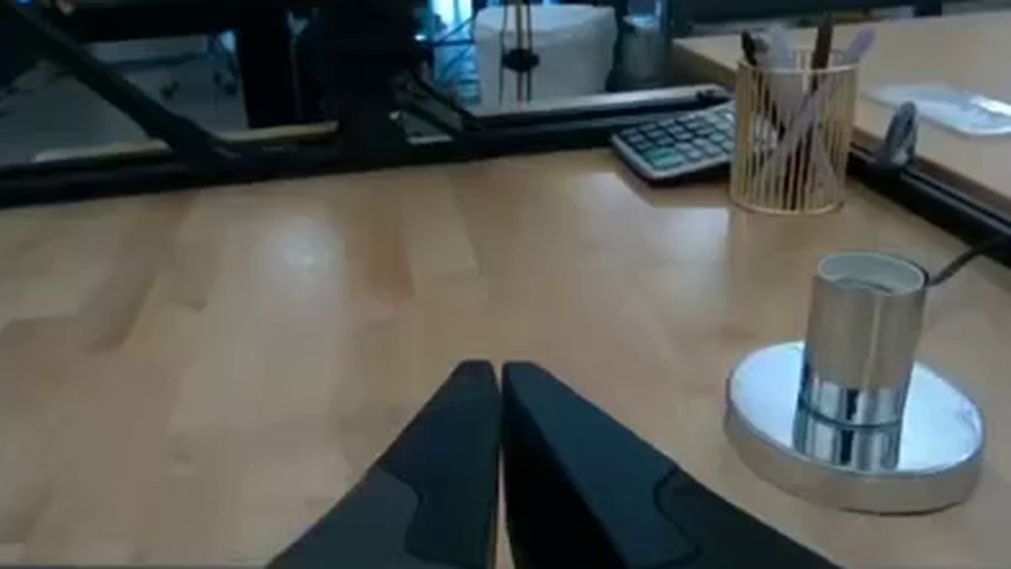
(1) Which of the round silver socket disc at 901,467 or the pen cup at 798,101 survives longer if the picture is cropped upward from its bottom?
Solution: the pen cup
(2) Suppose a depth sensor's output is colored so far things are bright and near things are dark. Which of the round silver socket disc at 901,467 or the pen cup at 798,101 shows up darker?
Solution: the round silver socket disc
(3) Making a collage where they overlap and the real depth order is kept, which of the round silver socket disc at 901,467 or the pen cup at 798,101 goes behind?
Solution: the pen cup
